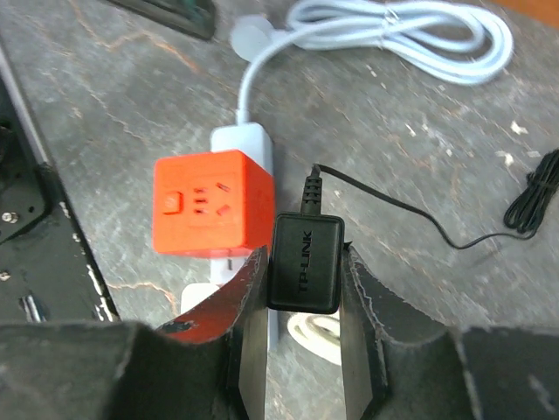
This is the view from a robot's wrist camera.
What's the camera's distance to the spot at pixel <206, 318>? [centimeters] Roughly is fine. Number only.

8

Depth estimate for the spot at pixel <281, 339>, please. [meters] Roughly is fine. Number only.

0.29

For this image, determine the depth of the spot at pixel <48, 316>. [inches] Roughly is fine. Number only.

14

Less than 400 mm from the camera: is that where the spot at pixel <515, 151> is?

yep

